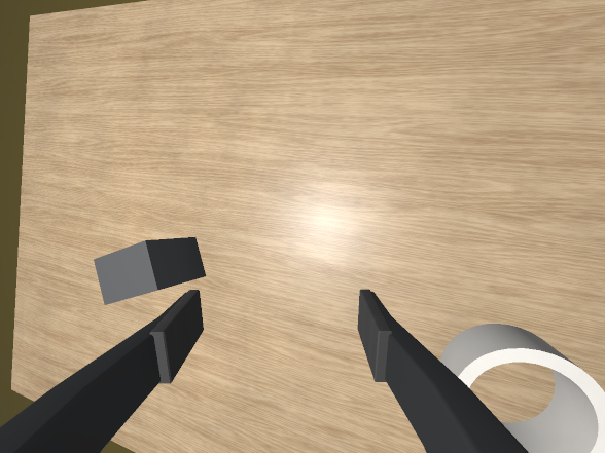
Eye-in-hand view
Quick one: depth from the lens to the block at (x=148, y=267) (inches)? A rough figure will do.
Roughly 10 in

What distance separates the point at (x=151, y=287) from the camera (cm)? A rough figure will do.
Roughly 25 cm

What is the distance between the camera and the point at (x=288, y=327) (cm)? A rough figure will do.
Roughly 28 cm

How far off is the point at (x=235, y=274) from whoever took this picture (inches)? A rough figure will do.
Roughly 12 in

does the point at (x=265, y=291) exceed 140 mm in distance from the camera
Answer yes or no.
Yes

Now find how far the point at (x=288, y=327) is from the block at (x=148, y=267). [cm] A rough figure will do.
Roughly 15 cm

